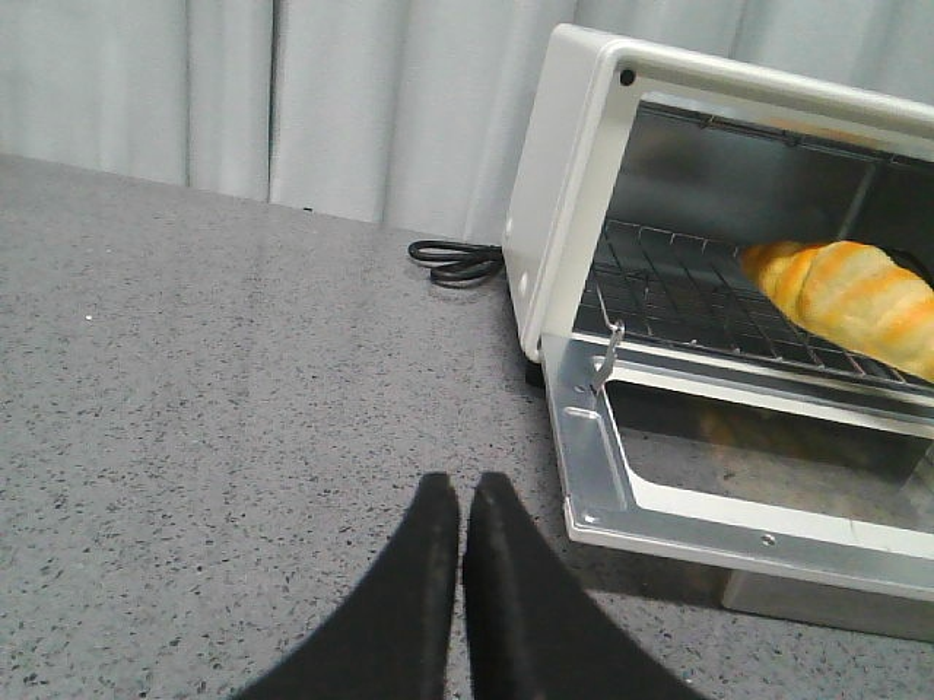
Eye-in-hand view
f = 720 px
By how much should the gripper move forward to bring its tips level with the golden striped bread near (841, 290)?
Around 27.3 cm to go.
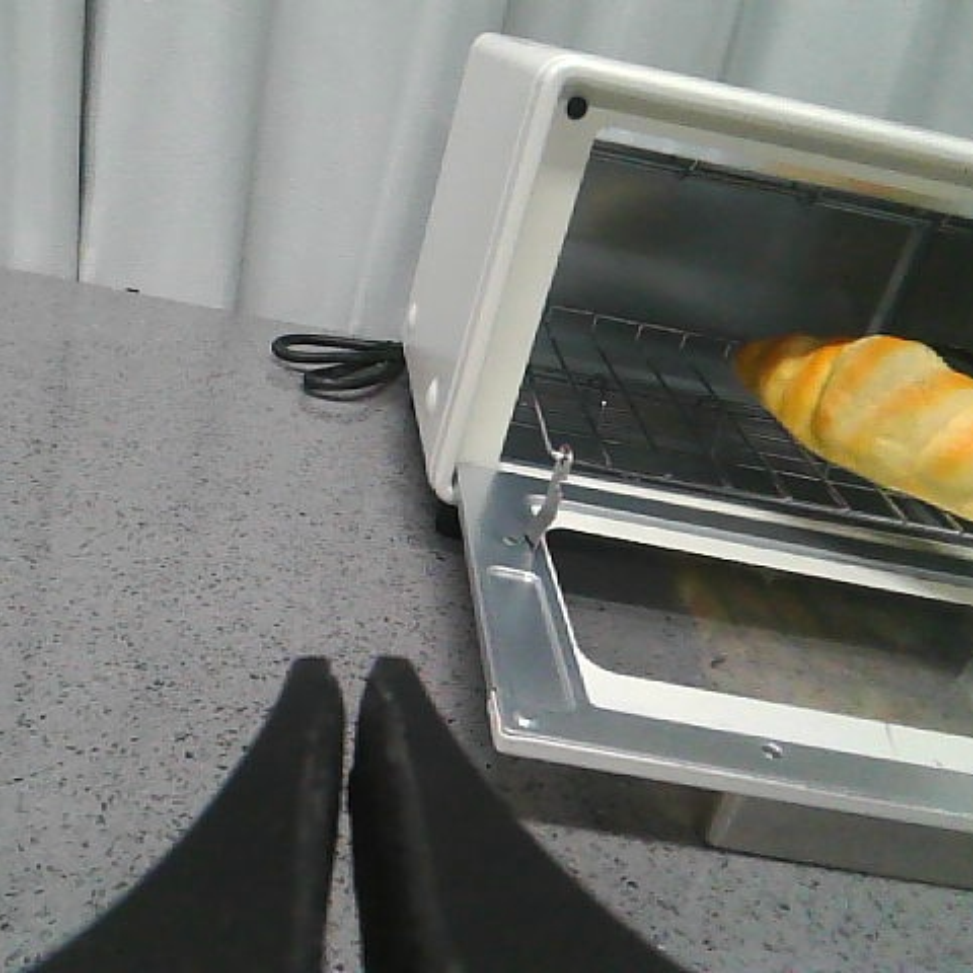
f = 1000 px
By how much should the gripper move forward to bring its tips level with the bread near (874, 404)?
Around 27.3 cm to go.
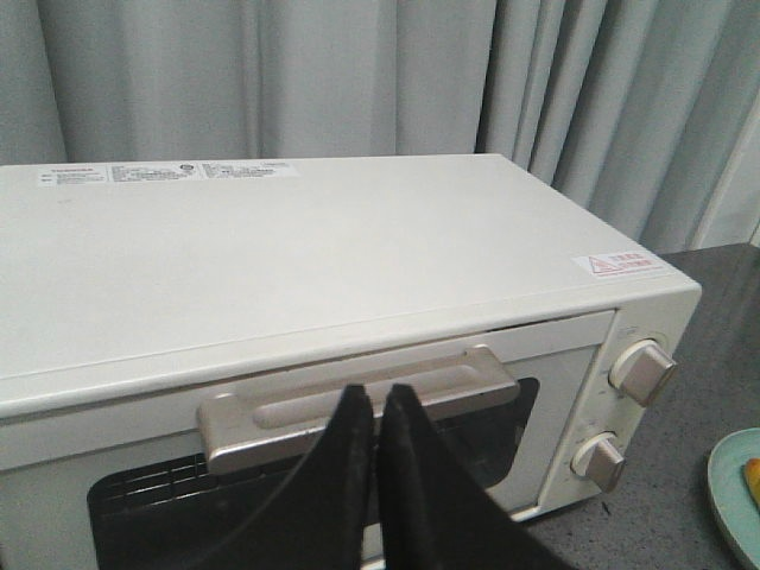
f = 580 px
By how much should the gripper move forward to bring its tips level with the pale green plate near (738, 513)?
Around 24.3 cm to go.
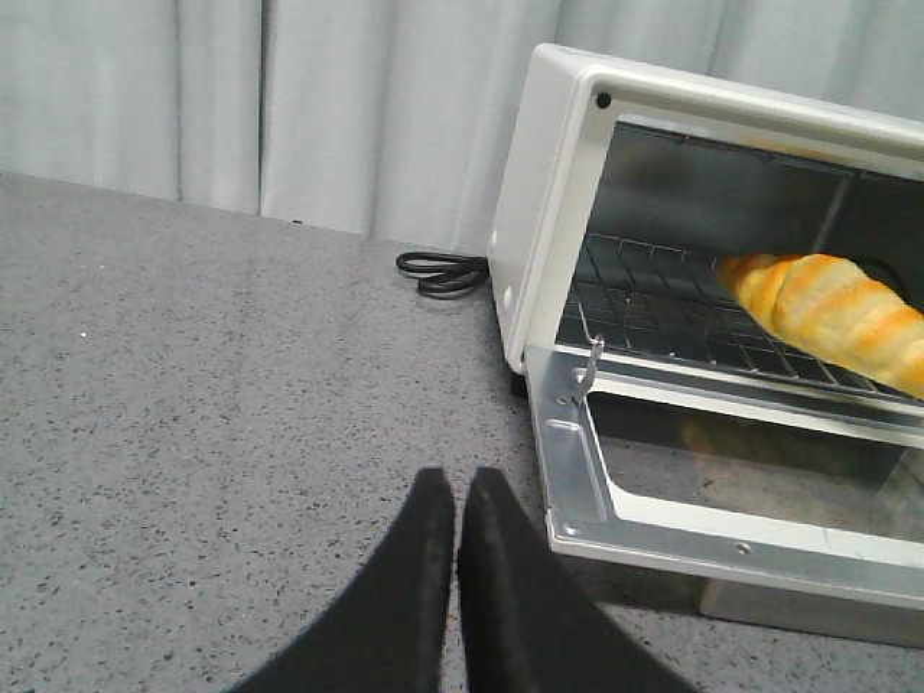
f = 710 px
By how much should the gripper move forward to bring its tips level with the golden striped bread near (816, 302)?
Around 27.8 cm to go.
